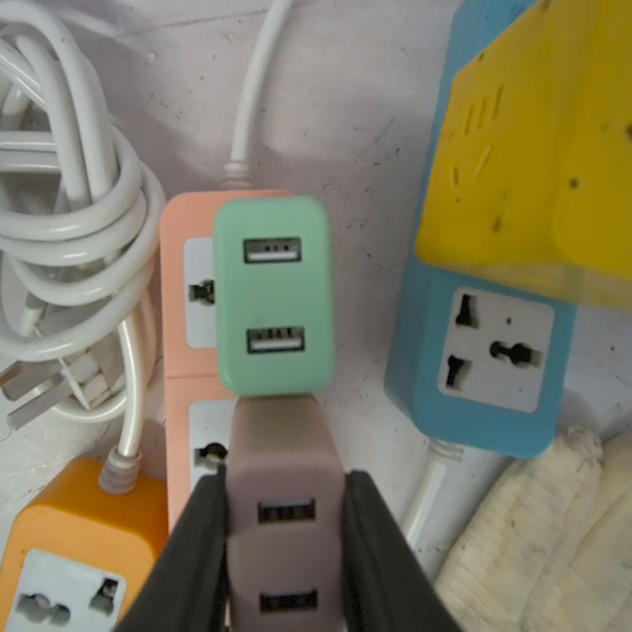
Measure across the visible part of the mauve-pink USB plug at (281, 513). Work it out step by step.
Real size ~ 2.4 cm
Edge pixels: (229, 513), (340, 513)
Apparent size = 340 - 229 = 111 px
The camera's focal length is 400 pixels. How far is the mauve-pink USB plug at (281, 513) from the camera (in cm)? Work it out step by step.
Depth = focal length * real size / apparent size = 400 * 2.4 / 111 = 8.6 cm
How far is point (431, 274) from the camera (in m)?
0.13
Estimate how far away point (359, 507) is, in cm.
8.0
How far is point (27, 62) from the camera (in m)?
0.14
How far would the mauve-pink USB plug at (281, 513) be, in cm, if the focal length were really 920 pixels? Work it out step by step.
Depth = focal length * real size / apparent size = 920 * 2.4 / 111 = 19.9 cm
